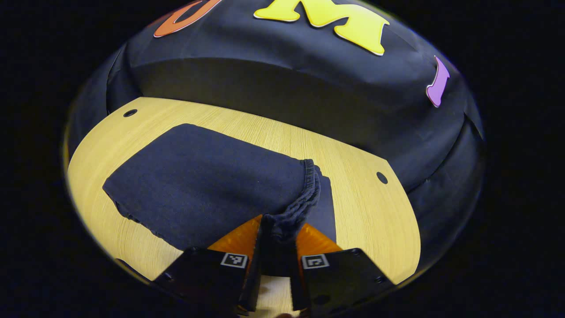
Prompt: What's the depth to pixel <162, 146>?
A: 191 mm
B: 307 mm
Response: A: 191 mm

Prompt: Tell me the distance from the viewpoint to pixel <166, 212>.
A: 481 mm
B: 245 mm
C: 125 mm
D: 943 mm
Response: C: 125 mm

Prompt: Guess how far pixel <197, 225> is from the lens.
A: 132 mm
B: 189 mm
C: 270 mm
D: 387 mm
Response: A: 132 mm

